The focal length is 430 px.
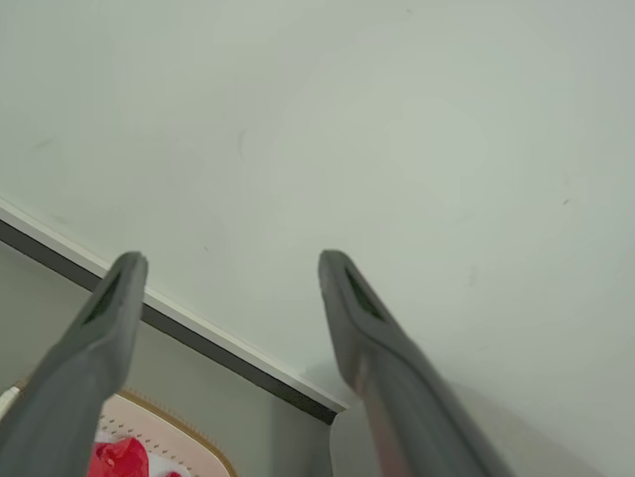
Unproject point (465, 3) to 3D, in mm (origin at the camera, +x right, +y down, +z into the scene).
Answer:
(163, -262, 511)

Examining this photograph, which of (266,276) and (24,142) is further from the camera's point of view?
(266,276)

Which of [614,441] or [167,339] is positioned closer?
[167,339]

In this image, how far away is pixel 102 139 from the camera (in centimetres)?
53.4

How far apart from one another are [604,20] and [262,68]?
0.390 m

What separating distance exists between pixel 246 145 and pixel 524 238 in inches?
17.28

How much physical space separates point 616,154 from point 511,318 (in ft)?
0.998

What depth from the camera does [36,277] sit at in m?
0.604

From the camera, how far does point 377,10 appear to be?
0.501 meters

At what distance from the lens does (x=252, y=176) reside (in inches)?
23.50

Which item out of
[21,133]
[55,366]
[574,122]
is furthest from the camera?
[574,122]

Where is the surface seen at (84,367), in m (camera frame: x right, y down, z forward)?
(-0.040, 0.023, 0.068)

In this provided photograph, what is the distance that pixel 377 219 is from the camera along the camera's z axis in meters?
0.665

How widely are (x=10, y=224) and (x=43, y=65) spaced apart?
25.5 centimetres

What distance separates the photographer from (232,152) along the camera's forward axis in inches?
22.54

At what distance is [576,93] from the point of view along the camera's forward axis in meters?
0.590

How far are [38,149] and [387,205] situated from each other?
0.502 m

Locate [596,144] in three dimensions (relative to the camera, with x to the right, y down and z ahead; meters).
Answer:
(0.358, -0.124, 0.635)

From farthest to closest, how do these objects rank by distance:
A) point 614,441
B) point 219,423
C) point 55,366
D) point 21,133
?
1. point 614,441
2. point 219,423
3. point 21,133
4. point 55,366

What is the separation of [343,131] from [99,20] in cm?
33.1

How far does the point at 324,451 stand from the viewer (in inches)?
29.16

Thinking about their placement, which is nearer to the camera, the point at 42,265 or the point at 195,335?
the point at 42,265

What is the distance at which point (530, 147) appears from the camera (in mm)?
627
